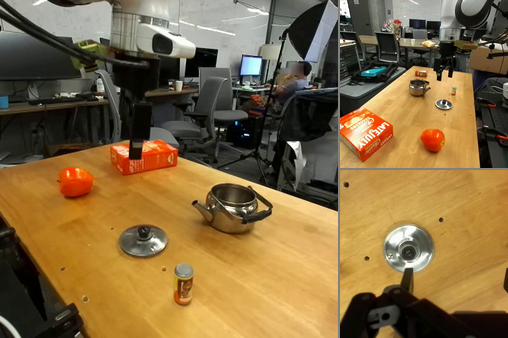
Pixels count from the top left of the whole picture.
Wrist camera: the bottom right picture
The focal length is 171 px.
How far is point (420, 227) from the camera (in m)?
0.312
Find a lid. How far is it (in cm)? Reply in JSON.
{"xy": [424, 247], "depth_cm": 31.9}
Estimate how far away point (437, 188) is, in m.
0.304
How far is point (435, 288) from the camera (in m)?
0.357
